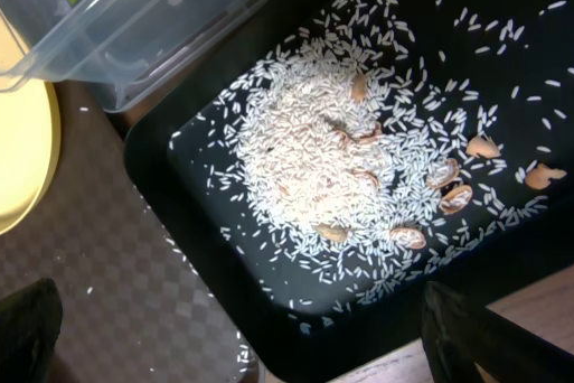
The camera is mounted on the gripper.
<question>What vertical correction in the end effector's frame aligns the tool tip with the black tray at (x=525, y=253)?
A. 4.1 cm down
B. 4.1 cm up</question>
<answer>A.</answer>
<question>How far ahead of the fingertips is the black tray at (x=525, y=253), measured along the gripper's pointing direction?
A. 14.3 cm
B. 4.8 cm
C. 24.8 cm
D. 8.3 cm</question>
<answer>D.</answer>
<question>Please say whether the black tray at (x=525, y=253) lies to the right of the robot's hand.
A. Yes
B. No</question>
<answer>A.</answer>
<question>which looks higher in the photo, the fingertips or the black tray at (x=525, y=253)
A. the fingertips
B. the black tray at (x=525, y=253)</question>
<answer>B.</answer>
